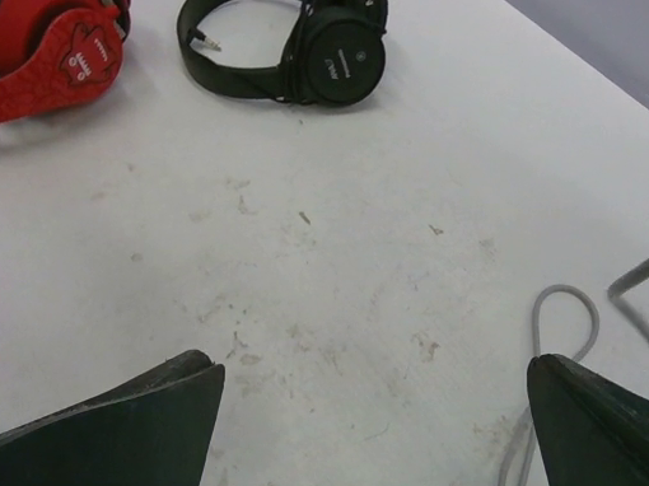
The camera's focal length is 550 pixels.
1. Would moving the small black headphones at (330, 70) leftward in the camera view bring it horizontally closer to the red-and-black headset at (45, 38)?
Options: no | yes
yes
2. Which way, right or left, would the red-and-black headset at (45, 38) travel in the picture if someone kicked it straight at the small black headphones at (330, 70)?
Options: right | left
right
